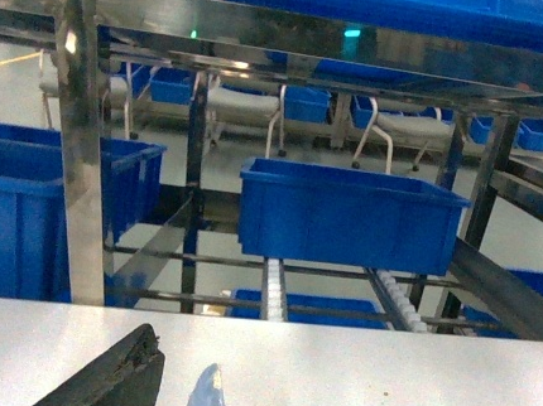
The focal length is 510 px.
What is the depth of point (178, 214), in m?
1.094
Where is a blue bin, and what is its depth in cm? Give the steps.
Position in the image: (303, 211)
Opposite edges: (241, 205), (456, 228)
Apparent span = √((456 − 241)² + (228 − 205)²) = 216 px
Real span ≈ 44.6 cm
Distance = focal length × real span ÷ apparent span = 510 × 44.6 ÷ 216 = 105.3 cm
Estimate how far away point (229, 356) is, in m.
0.543
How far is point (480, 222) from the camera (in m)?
1.334
